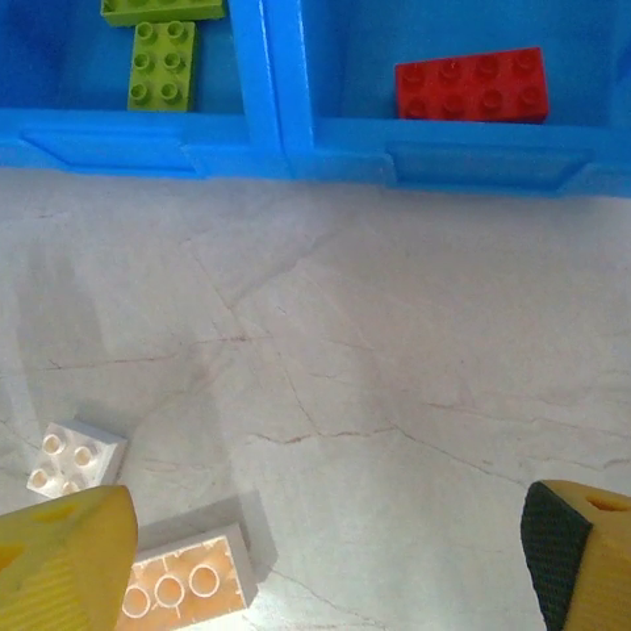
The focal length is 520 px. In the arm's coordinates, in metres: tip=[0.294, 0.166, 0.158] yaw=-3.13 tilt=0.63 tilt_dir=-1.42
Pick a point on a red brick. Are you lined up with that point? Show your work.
Red brick: at (472, 82)
Going straight down, the gripper lands at: (362, 446)
Gap right in the image ≈ 0.054 m
Gap up in the image ≈ 0.158 m
Image right, in the arm's axes = (cos(yaw), sin(yaw)) = (cos(-3.13), sin(-3.13)) = (-1.000, -0.012)
Image up, in the arm's axes = (-sin(yaw), cos(yaw)) = (0.012, -1.000)
Move = gap right × image right + gap up × image up = 0.054 × (-1.000, -0.012) + 0.158 × (0.012, -1.000) = (-0.052, -0.159) m
New position = tip + move = (0.294, 0.166) + (-0.052, -0.159) = (0.242, 0.007) m
Distance to move = √((-0.052)² + (-0.159)²) = 0.167 m
Lined up (within 0.02 m)? 0.167 ≥ 0.02, so no
